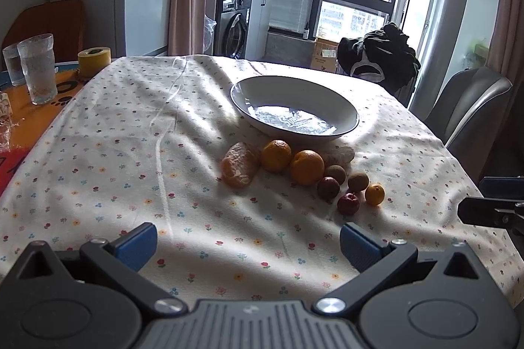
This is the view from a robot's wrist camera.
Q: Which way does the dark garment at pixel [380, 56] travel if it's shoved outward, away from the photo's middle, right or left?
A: right
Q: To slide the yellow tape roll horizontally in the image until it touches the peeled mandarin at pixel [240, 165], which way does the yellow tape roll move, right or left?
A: right
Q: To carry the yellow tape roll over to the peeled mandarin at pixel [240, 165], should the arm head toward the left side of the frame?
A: no
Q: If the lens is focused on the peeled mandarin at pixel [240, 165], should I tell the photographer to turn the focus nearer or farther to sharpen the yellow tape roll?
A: farther
